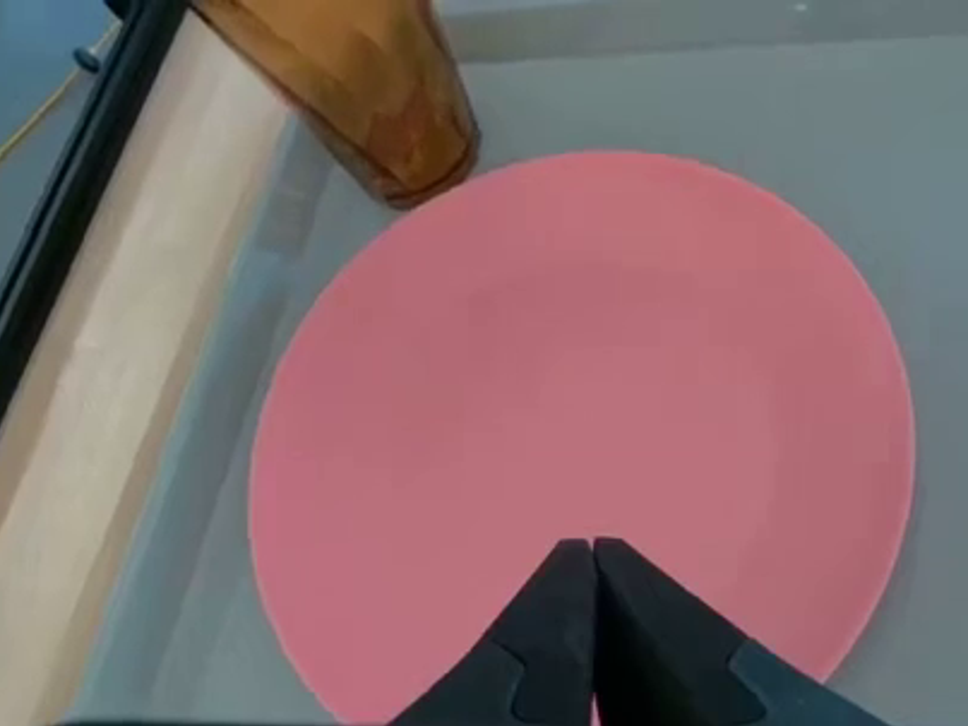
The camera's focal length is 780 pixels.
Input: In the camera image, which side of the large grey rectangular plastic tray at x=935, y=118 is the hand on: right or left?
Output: left
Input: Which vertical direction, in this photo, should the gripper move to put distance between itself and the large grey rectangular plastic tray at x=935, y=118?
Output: down
